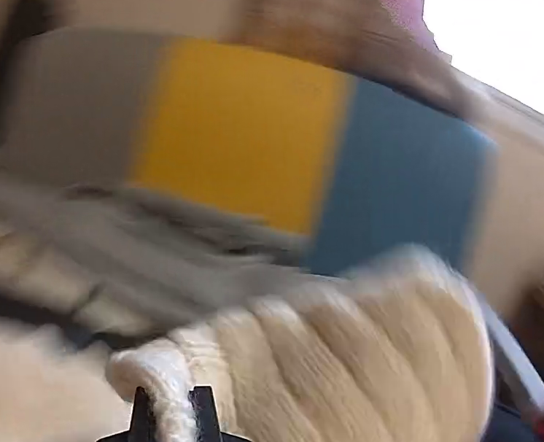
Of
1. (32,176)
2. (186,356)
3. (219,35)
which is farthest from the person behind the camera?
(219,35)

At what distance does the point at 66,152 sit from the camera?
2.996ft

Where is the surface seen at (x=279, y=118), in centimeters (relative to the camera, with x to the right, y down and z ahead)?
(2.1, -21.2, 91.8)

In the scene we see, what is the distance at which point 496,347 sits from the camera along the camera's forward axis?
0.704m

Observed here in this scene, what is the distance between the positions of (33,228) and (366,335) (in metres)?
0.717

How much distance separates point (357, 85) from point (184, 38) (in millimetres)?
381

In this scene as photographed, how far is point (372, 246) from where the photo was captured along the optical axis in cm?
93.8

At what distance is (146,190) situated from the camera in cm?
83.4

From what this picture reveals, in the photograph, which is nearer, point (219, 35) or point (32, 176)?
point (32, 176)

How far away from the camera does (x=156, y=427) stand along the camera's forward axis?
0.093m

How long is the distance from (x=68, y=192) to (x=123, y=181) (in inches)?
5.47

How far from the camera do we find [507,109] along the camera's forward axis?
45.57 inches

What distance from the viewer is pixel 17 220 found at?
2.325ft

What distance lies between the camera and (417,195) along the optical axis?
3.091 feet

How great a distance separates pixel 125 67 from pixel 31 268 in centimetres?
50.6

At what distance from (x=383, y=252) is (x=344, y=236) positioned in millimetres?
93

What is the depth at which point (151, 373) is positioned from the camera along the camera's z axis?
0.103 meters

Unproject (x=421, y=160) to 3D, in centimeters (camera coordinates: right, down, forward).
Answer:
(33.1, -13.7, 94.2)

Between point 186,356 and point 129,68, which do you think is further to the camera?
point 129,68

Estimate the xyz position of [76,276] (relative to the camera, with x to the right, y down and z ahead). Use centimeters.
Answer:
(-30.8, 8.5, 66.1)

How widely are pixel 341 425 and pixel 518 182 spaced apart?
130.5cm

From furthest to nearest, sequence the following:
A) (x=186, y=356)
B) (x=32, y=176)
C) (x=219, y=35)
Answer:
1. (x=219, y=35)
2. (x=32, y=176)
3. (x=186, y=356)
